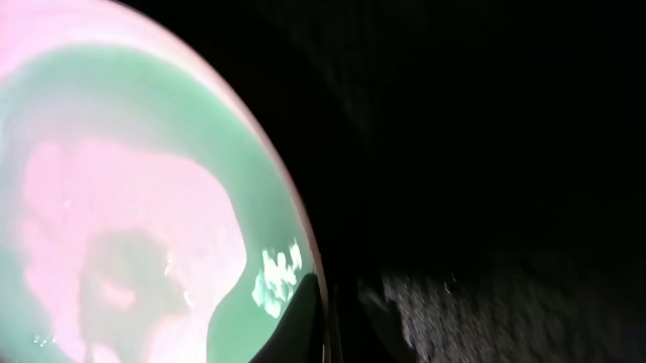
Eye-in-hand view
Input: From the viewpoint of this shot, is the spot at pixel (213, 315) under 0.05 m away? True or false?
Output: False.
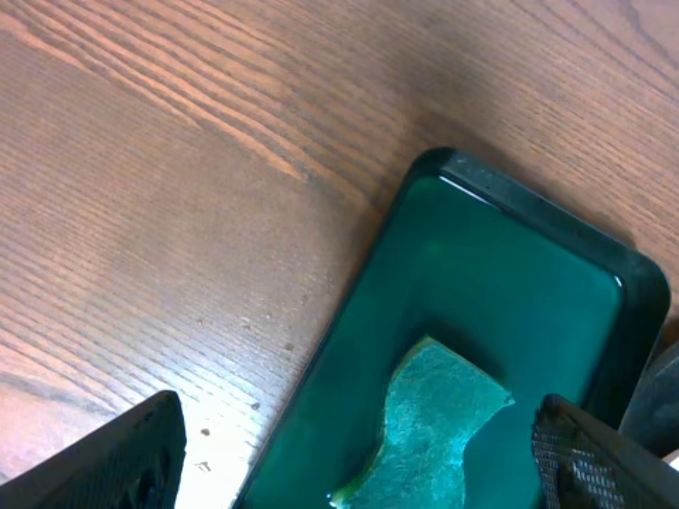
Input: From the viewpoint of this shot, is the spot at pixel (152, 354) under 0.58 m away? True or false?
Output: True.
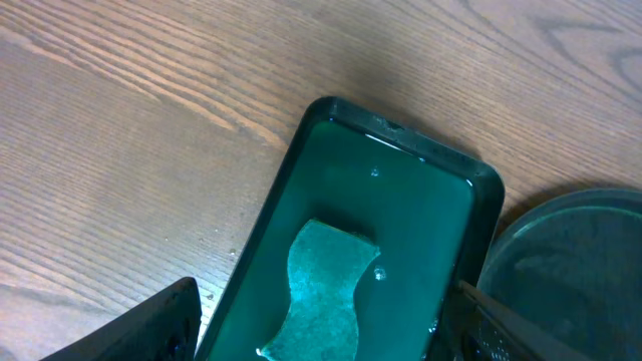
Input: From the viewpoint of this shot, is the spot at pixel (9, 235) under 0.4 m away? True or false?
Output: True.
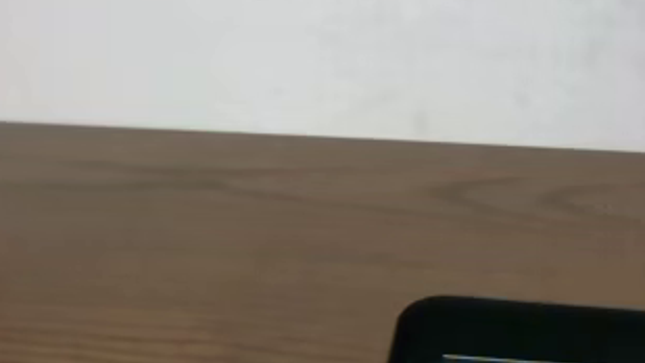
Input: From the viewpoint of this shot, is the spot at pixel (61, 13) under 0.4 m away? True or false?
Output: False.
